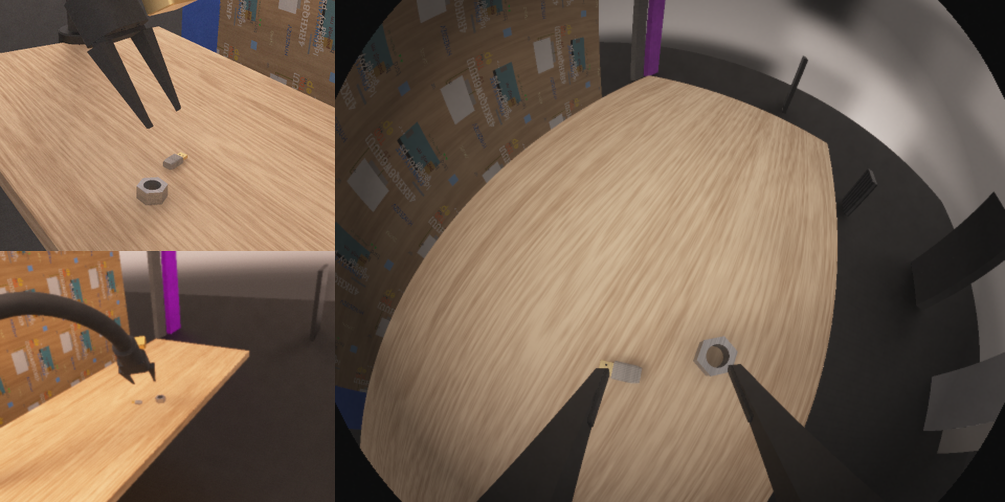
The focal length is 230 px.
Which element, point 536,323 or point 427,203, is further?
point 427,203

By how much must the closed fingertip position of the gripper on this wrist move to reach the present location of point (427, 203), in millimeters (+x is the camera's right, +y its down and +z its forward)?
(-501, -164, 163)

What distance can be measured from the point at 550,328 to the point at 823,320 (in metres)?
0.29

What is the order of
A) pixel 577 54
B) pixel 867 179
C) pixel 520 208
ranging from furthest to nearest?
pixel 867 179
pixel 577 54
pixel 520 208

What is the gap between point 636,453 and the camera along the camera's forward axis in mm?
139

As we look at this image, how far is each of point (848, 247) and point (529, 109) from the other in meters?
1.65

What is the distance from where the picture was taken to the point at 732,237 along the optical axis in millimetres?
257

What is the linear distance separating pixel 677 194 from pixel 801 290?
19.1 centimetres

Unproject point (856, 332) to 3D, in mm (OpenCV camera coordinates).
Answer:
(967, 420, 852)

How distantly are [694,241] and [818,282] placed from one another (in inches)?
6.52

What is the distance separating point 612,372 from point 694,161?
290 mm

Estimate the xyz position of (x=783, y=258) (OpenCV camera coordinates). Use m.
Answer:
(0.135, 0.008, 0.251)

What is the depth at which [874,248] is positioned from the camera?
3.788 ft

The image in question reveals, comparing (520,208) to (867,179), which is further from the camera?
(867,179)

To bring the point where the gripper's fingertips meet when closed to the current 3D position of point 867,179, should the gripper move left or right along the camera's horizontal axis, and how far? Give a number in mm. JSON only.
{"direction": "right", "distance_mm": 1267}

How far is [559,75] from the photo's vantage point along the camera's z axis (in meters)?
0.44

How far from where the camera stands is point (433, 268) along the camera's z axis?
189mm

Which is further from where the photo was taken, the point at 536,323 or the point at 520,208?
the point at 520,208

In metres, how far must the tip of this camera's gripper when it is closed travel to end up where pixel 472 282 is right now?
0.24

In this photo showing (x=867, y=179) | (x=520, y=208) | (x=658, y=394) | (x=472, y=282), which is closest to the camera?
(x=658, y=394)

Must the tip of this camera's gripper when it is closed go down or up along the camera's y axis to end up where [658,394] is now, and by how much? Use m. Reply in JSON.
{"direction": "down", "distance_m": 0.058}

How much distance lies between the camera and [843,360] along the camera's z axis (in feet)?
2.56

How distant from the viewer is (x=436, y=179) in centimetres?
27.4

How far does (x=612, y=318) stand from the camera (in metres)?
0.20

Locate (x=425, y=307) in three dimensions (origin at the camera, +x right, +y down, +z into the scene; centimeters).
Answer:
(-30.9, 7.2, 16.3)

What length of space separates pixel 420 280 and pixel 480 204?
0.15 m

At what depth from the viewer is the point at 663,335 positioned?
0.20 m
